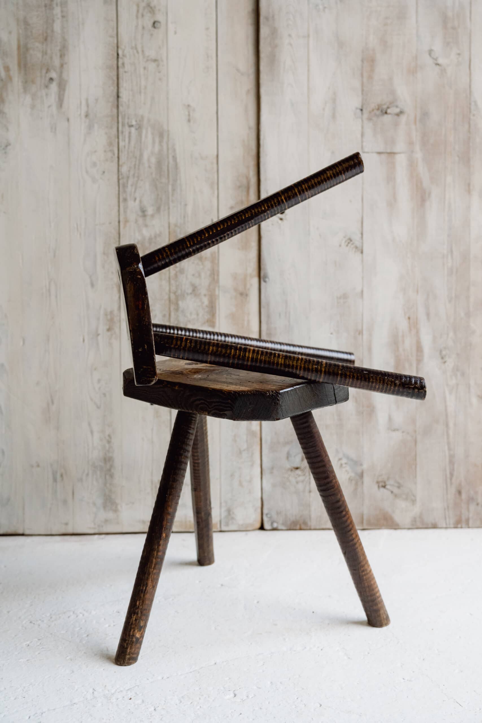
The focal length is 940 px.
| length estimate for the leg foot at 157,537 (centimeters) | 41 |
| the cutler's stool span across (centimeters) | 47 |
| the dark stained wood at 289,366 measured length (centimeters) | 41 |
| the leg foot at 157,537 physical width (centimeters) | 4 |
